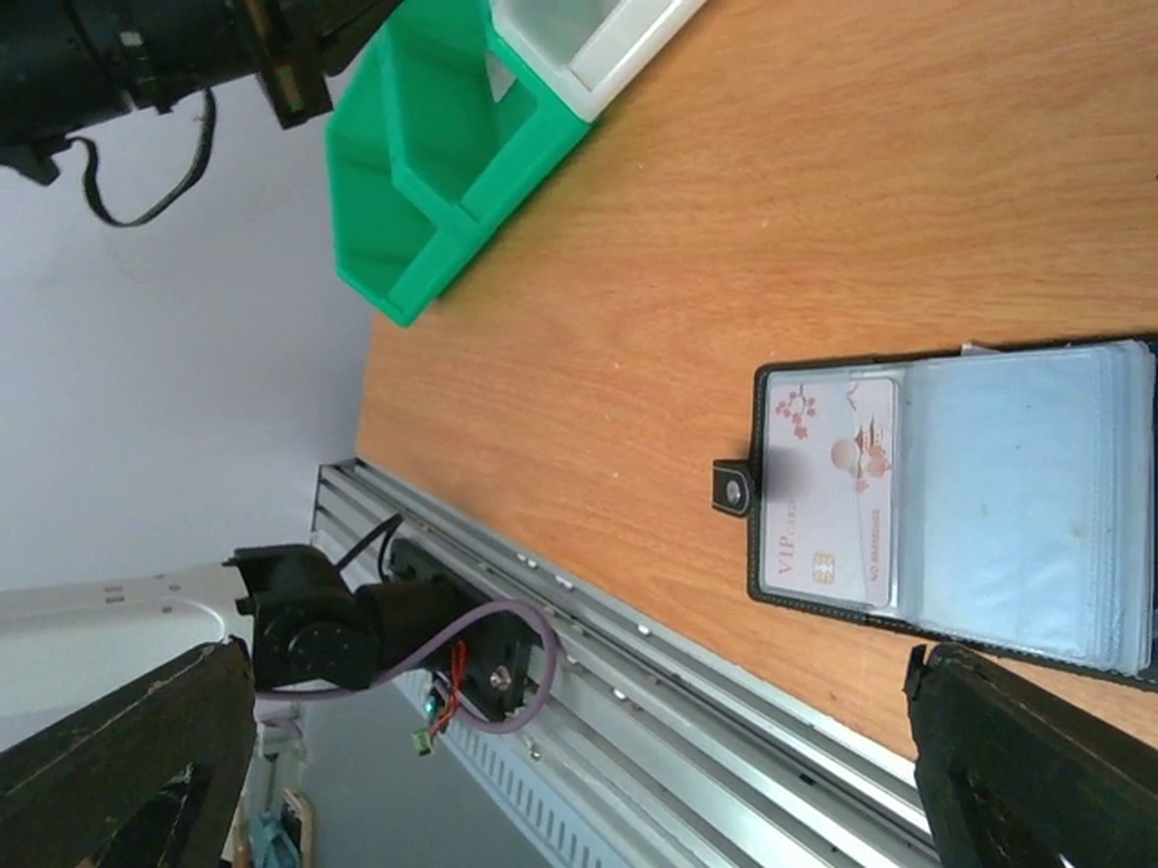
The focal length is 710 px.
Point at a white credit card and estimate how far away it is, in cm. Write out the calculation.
Location: (829, 433)
Edges: (825, 596), (832, 373)
Size in pixels = sqrt((832 - 825)^2 + (596 - 373)^2) = 223 px
True size ≈ 8.9 cm
Distance = focal length * true size / size in pixels = 710 * 8.9 / 223 = 28.3 cm
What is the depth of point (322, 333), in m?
0.73
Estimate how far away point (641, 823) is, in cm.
35.7
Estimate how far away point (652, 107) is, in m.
0.39
